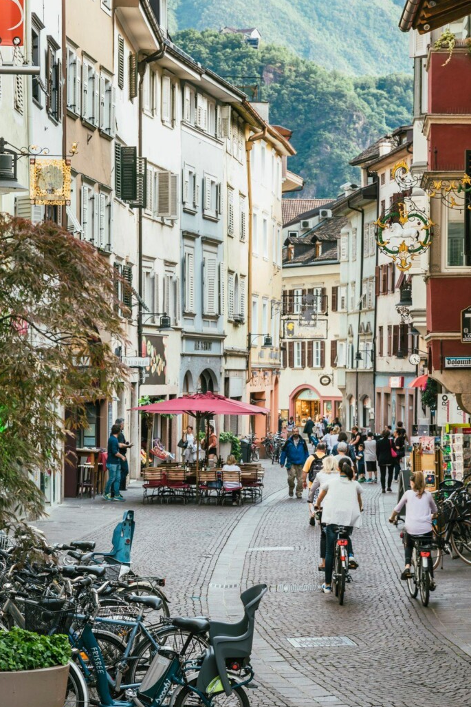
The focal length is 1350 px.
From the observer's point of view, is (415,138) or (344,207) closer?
(415,138)

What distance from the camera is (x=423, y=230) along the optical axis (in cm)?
2785

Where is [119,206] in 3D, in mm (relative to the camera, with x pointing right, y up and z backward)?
(-3368, 4290, -39465)

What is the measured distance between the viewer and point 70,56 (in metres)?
32.7

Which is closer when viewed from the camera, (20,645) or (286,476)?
(20,645)

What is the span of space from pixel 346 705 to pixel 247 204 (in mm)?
50546

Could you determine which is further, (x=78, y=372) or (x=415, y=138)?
(x=415, y=138)

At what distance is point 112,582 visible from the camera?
11.1 metres

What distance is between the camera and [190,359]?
4872cm

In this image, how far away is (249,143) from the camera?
60144mm

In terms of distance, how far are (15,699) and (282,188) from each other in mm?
66246

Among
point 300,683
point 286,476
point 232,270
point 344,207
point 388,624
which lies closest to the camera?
point 300,683

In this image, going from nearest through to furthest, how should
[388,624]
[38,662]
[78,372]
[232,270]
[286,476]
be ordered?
[38,662] → [78,372] → [388,624] → [286,476] → [232,270]

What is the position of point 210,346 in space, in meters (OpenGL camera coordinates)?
(-0.97, 0.26, -51.32)

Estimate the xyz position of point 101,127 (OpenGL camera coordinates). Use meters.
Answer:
(-3.63, 6.13, -36.66)

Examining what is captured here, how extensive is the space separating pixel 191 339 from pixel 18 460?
40.0 m

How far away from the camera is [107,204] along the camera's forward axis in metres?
37.7

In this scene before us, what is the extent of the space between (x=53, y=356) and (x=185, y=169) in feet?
132

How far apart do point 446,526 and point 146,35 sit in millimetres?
24798

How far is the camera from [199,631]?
31.0 feet

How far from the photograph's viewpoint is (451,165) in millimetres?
24967

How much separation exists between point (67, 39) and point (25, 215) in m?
8.66

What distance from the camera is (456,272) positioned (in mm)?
25253
